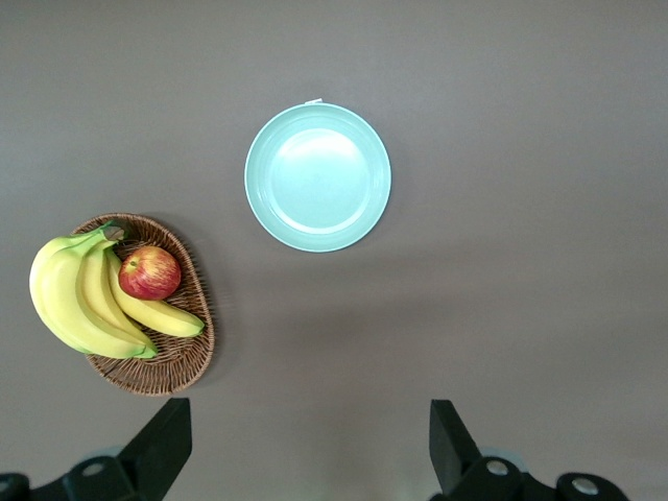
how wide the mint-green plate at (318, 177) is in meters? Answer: 0.198 m.
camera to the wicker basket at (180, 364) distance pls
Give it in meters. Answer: 0.620 m.
